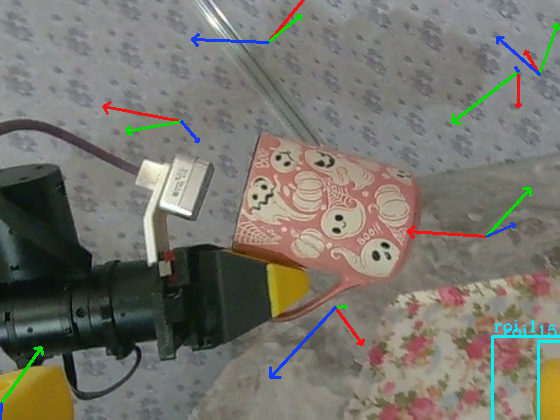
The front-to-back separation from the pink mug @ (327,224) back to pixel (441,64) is forty centimetres.
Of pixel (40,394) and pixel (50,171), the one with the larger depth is pixel (50,171).
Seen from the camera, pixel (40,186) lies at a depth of twenty-nine centimetres.
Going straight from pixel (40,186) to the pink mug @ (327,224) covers seventeen centimetres.
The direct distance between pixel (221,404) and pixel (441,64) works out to sixty-one centimetres.
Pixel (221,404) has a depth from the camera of seventy-four centimetres.
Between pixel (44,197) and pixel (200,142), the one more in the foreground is pixel (44,197).
